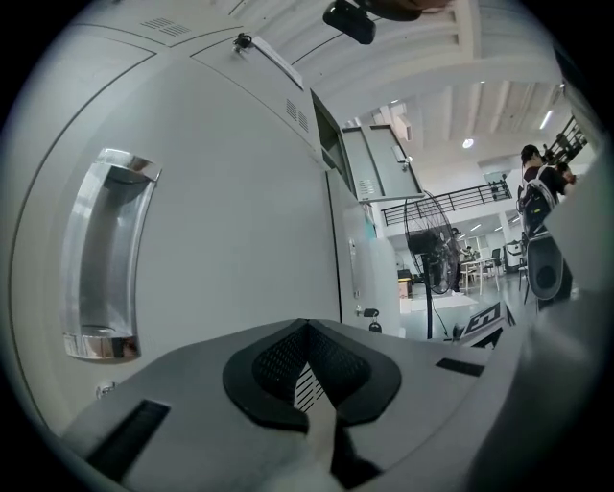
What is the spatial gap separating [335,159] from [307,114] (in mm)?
361

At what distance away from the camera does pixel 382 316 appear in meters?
0.432

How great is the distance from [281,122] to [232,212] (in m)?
0.185

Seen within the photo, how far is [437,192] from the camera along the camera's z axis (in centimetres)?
323.4

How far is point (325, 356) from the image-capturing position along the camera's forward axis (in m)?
0.079

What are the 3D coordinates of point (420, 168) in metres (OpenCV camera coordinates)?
(3.513, -2.431, 3.509)

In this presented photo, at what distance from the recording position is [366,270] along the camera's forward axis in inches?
13.67

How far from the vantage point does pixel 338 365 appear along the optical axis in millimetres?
68

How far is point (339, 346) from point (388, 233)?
4.960m

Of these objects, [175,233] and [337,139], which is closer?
[175,233]

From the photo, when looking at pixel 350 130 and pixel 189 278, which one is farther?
pixel 350 130

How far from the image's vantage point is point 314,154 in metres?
0.253

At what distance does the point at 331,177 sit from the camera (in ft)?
0.890

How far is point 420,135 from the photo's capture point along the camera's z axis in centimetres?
297.8

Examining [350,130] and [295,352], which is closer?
[295,352]

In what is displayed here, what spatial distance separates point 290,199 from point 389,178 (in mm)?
491

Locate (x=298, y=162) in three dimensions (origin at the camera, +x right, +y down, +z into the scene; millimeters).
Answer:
(-13, -125, 199)
